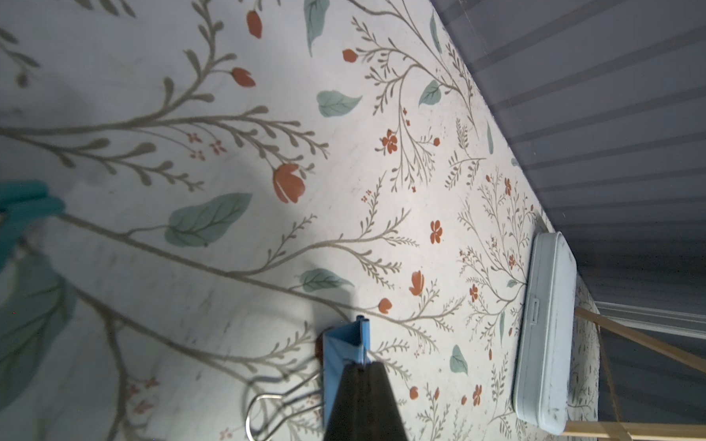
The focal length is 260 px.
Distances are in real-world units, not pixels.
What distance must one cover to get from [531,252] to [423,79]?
0.825 feet

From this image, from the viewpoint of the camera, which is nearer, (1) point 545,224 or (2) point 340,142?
(2) point 340,142

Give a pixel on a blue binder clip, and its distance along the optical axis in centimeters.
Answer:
(341, 348), 11.6 centimeters

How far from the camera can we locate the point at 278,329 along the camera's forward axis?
0.113 m

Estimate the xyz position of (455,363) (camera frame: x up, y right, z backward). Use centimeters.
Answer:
(-10.4, 7.9, -20.1)

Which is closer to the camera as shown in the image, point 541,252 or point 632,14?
point 632,14

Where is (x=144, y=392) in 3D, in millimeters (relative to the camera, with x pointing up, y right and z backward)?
(-51, -66, -84)

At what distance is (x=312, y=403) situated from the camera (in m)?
0.121

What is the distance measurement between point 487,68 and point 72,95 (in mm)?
313

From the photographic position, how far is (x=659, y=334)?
598 millimetres

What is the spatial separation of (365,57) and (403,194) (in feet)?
0.254

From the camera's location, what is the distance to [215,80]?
10.2 cm

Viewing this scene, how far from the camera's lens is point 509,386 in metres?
0.264

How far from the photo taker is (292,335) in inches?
4.60

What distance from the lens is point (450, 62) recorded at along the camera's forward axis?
0.213 meters

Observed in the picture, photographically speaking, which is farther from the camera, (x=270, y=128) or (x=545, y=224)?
(x=545, y=224)

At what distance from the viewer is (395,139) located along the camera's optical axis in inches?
6.55

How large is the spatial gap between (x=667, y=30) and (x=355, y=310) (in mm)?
305
